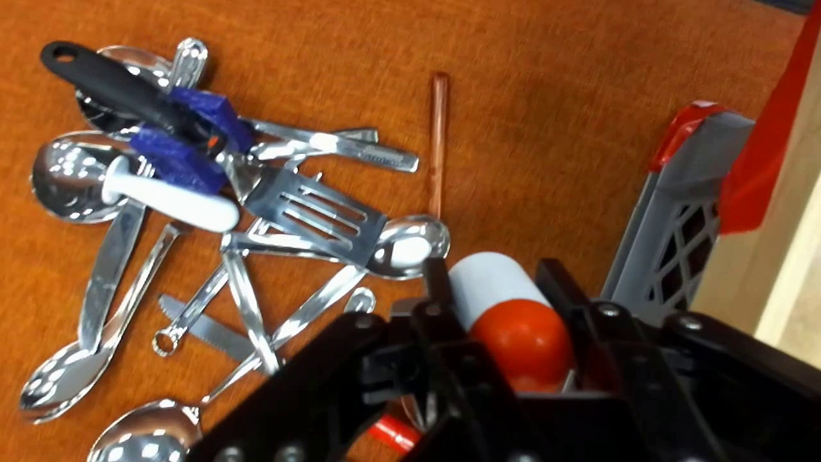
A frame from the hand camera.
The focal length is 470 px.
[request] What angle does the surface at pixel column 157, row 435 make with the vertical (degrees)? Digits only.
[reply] 60
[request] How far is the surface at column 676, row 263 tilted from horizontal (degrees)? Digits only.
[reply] 88
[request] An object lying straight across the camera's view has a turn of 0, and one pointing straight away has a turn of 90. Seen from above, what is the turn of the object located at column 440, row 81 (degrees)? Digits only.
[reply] 88
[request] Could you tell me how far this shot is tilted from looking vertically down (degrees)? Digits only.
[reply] 3
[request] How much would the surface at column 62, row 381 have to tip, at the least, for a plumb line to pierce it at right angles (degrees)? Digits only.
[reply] 20
